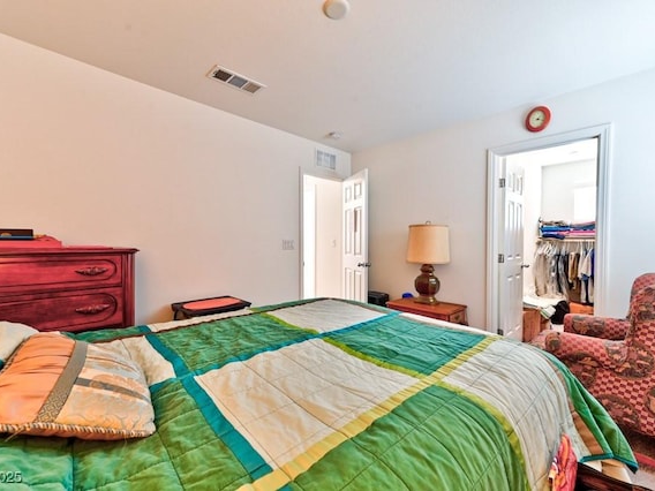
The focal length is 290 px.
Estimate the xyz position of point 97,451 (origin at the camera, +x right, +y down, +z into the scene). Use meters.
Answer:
(-0.48, 0.43, 0.59)

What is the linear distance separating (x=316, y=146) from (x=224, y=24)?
2.03 metres

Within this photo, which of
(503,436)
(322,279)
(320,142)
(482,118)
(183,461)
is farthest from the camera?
(322,279)

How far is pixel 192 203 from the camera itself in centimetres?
264

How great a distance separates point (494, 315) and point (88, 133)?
153 inches

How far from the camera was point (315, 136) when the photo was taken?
11.4 ft

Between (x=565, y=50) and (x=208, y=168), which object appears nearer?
(x=565, y=50)

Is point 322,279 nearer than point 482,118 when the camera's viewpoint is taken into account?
No

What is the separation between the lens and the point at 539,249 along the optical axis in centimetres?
456

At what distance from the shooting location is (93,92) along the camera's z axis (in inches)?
83.9

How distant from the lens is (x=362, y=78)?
2.27 meters

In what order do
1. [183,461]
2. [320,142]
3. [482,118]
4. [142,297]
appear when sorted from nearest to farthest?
[183,461], [142,297], [482,118], [320,142]

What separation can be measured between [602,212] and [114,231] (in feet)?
12.8

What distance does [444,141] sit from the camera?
3232mm

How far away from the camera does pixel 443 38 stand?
71.7 inches

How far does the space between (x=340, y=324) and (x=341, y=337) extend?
213mm

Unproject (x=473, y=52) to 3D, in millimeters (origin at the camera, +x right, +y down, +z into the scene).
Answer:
(990, -1313, 1950)

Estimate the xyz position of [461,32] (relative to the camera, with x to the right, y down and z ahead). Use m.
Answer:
(0.83, -1.32, 1.77)

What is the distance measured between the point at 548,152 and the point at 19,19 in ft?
17.7

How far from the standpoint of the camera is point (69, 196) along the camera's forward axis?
2.06 m

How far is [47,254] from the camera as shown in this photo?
162 centimetres

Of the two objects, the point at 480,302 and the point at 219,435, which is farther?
the point at 480,302

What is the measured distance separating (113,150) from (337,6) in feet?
6.36
